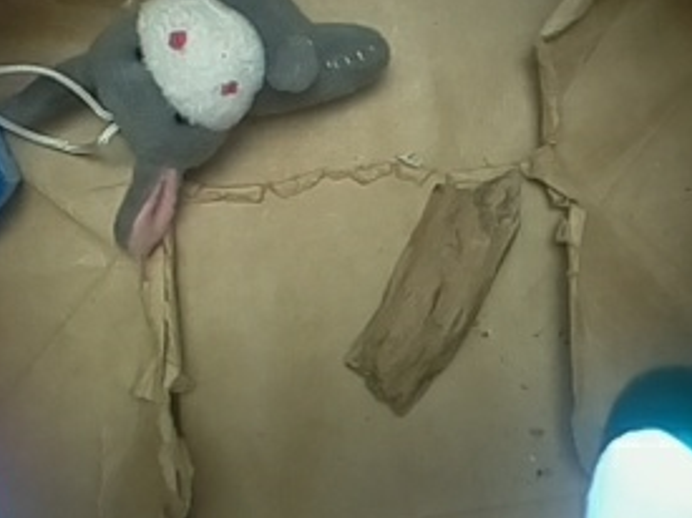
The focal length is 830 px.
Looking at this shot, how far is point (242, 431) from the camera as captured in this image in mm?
217

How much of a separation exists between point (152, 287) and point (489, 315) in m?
0.087

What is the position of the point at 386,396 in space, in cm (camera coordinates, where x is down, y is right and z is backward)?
(3.5, 1.0, -21.9)

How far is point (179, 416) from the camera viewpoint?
21.5cm

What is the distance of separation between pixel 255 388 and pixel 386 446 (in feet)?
0.121

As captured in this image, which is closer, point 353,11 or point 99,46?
point 99,46

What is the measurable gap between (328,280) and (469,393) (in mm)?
47

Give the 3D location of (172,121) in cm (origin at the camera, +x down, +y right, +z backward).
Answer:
(-3.0, -3.8, -17.9)

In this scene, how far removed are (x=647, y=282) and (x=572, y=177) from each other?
0.034 metres

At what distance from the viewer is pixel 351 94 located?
0.215 m

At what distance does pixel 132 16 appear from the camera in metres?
0.176

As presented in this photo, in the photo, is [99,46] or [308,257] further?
[308,257]

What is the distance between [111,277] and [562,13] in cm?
13.0

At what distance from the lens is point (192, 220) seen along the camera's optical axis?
212 mm

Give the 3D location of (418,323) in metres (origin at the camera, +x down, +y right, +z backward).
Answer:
(0.016, 0.018, -0.210)

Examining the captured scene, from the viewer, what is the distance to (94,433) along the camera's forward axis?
211 millimetres

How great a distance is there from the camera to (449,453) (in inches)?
8.82

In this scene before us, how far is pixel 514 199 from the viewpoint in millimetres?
211

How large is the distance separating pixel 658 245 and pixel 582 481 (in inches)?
2.54

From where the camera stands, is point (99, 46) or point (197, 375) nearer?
point (99, 46)

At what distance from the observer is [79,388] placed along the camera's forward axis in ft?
0.691
